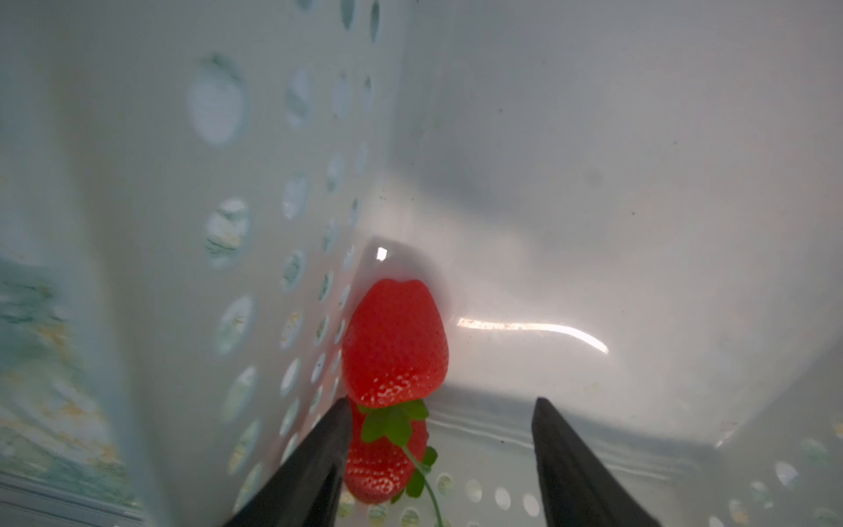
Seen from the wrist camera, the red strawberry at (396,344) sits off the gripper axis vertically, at 9 mm up.
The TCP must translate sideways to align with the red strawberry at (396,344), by 14 mm left.
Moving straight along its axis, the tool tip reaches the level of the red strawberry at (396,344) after 20 mm.
